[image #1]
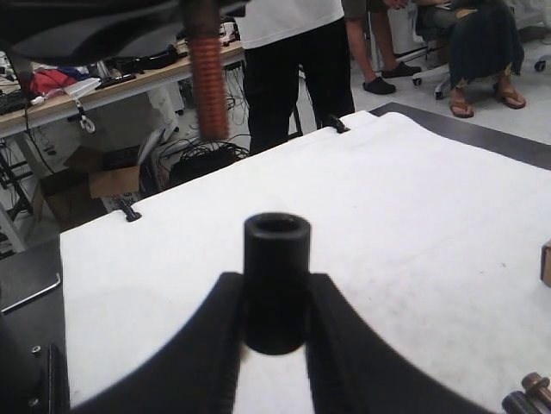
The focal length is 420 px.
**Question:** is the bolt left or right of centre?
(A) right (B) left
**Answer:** (A)

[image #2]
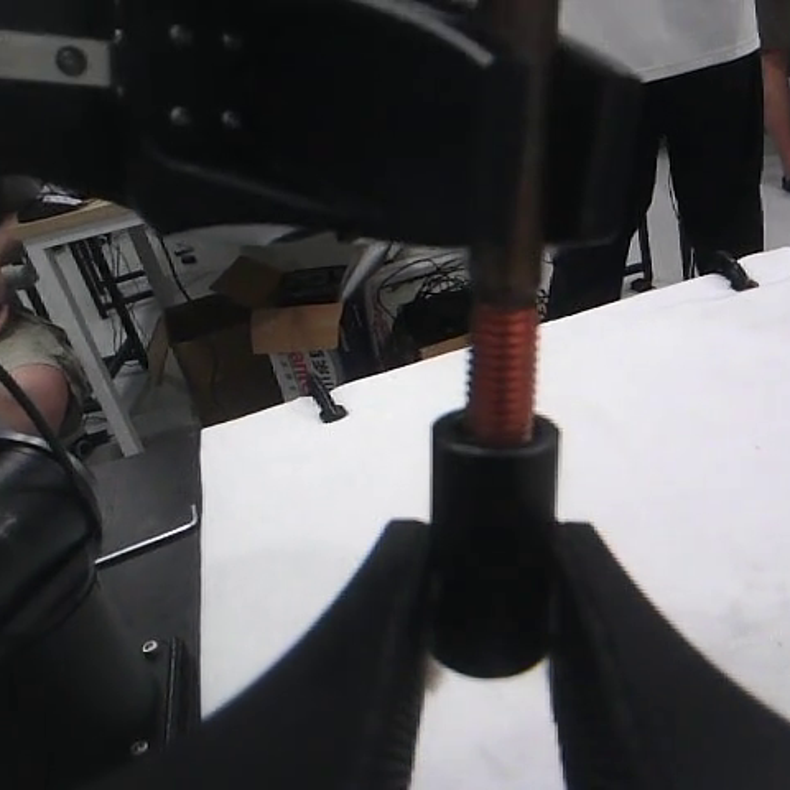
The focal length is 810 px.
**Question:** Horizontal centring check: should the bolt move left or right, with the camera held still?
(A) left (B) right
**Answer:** (B)

